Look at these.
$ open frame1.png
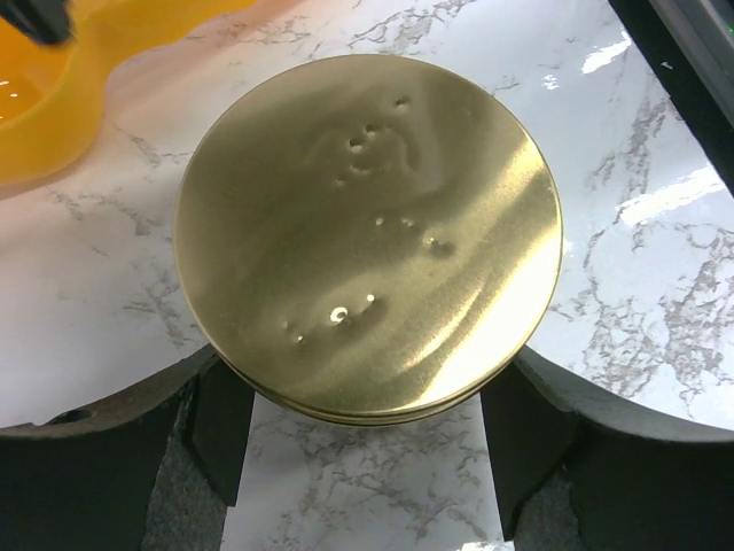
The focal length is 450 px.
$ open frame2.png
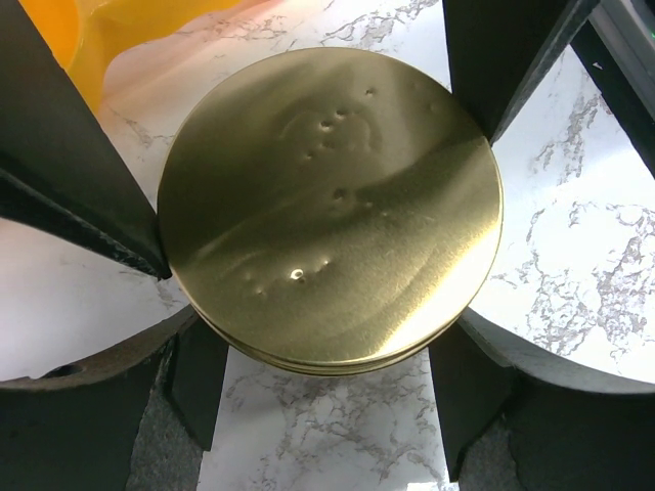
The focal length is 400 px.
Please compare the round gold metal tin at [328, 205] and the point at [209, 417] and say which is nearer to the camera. round gold metal tin at [328, 205]
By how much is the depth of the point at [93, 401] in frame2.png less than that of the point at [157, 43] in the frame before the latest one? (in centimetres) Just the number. 9.4
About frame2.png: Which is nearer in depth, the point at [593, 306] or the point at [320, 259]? point at [320, 259]
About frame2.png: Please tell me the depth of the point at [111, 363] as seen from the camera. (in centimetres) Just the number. 8.1
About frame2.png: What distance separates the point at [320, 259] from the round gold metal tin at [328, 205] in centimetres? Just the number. 1.3
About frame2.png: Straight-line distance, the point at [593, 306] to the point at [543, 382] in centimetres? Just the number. 12.0
